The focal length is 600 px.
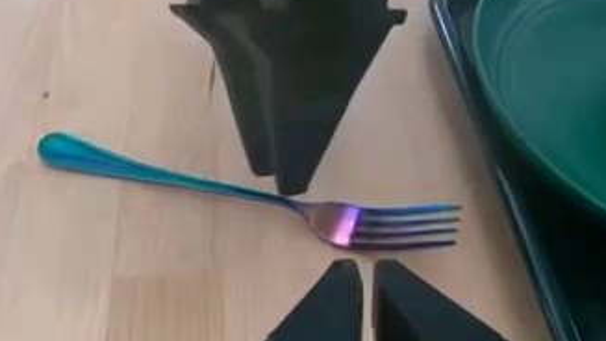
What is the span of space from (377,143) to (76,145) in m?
0.145

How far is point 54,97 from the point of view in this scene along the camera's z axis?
1.041 feet

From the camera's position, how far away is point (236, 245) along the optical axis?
262 millimetres

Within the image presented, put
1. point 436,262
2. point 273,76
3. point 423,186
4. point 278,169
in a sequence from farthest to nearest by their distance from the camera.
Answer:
point 423,186 → point 436,262 → point 278,169 → point 273,76

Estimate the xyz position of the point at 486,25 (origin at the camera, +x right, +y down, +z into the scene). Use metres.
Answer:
(0.094, -0.075, 0.309)

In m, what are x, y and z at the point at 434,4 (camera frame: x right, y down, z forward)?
(0.075, -0.094, 0.344)

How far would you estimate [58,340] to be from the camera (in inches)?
9.21

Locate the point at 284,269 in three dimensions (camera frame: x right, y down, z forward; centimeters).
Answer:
(-0.8, 4.2, 25.5)

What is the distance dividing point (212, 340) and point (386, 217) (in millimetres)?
92

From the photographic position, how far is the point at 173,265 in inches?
10.06

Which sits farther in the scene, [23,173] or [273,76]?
[23,173]

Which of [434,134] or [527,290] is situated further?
[434,134]

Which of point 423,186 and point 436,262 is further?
point 423,186

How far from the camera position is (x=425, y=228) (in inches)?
10.56

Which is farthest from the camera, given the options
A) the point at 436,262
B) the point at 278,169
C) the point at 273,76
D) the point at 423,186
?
the point at 423,186

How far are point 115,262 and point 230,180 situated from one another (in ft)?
0.207

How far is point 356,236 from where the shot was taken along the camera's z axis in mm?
263

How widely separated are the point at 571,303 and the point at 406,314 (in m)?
0.192

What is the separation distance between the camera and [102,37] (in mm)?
348

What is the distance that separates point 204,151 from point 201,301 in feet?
0.264

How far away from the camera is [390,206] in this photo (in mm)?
276

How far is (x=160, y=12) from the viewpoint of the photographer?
36.4 cm

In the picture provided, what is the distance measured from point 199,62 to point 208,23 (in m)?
0.106
